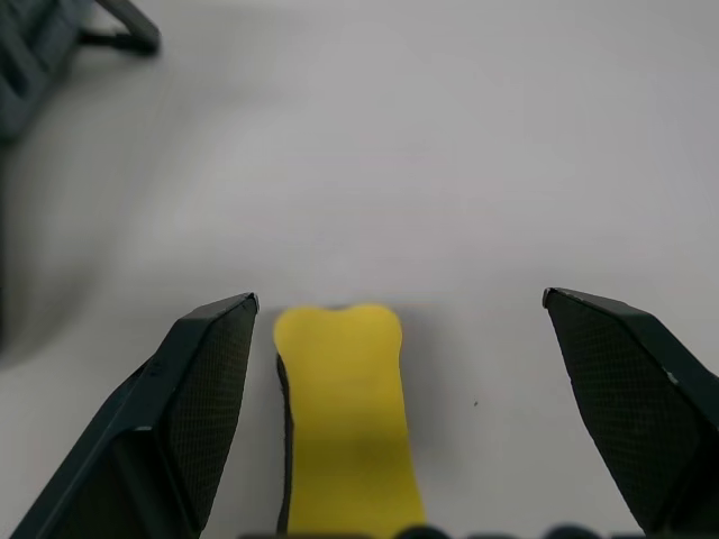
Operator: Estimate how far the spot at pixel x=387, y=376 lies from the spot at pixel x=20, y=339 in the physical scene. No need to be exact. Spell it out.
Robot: one hundred ten millimetres
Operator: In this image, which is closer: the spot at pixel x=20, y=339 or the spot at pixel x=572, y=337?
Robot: the spot at pixel x=572, y=337
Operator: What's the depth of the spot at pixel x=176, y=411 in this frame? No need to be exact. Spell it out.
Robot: sixty-three millimetres
